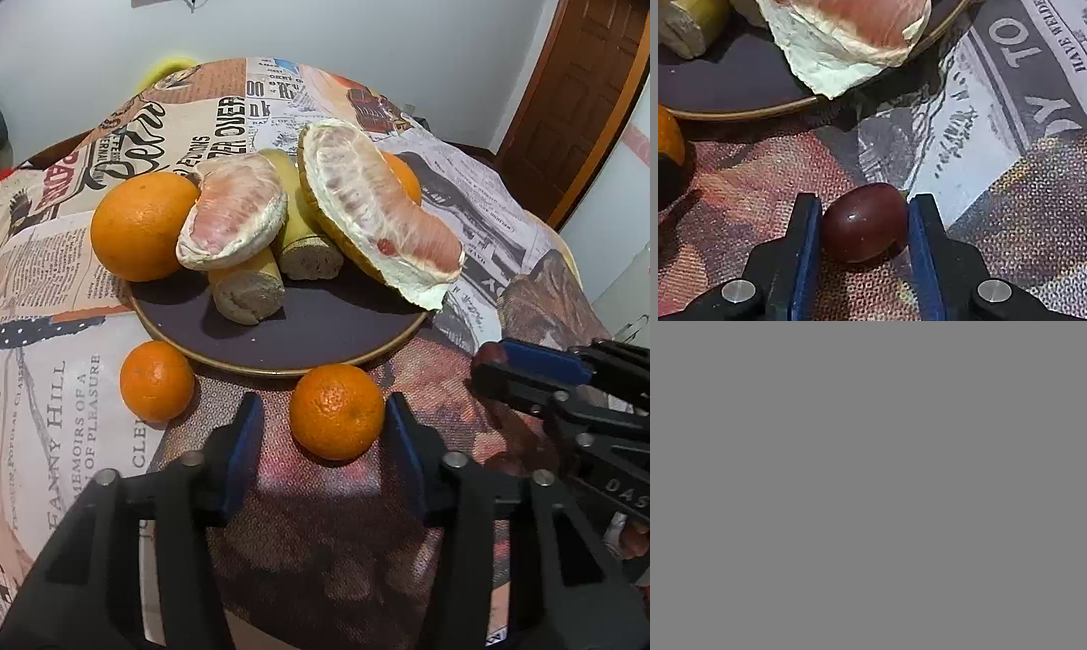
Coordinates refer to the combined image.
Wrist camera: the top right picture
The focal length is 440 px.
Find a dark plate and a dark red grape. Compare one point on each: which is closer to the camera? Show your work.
Dark plate: at (732, 76), depth ~ 18.5 cm
Dark red grape: at (864, 223), depth ~ 11.5 cm
Depths: 11.5 < 18.5
Closer: dark red grape
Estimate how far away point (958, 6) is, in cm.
16.2
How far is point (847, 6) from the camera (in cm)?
14.2
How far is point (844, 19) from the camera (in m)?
0.143
